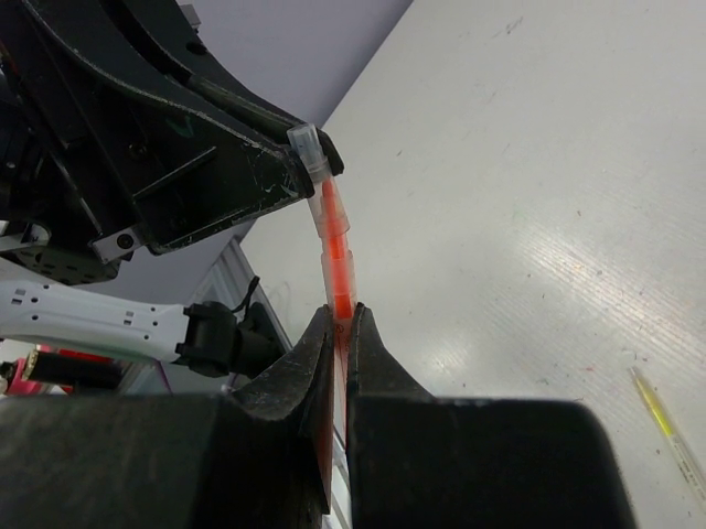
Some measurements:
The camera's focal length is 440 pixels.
> What is the distance between point (470, 55) and point (293, 490), measured point to point, in cm? Number only.
64.1
> Estimate the camera's range to point (85, 53). In cm, please. Number only.
14.2
> Say the depth of point (72, 337). In cm, please. Number only.
46.2
> Is it the case that point (470, 55) is closer to the camera than point (65, 333)? Yes or no?
no
> How far is point (449, 343) from where the picture was taken, in cm? Number only.
46.0
